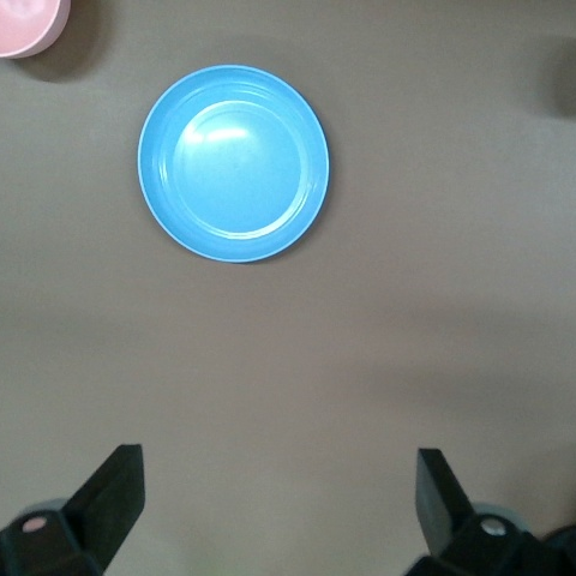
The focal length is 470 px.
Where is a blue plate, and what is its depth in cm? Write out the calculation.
Pixel: (234, 163)
Edges: (233, 65), (233, 262)
Span in the image = 262 - 65 = 197 px
Real span ≈ 19.9 cm
Distance from the camera = focal length * real span / span in the image = 470 * 19.9 / 197 = 47.5 cm
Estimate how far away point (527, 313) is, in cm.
53.3
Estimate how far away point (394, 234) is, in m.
0.52
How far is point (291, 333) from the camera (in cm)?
53.9
